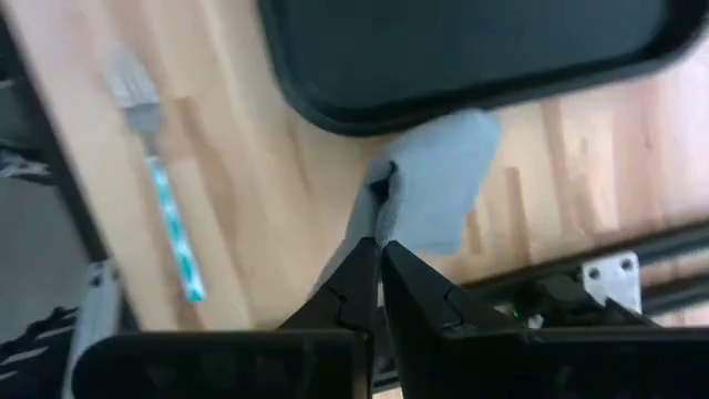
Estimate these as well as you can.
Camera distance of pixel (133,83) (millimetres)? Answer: about 283 mm
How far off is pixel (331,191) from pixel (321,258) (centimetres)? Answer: about 6.3 cm
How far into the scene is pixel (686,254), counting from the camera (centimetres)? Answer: about 33.0 cm
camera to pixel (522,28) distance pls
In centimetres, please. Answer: about 29.0 cm
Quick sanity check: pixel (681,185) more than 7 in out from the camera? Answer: yes
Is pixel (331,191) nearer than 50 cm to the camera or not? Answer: yes
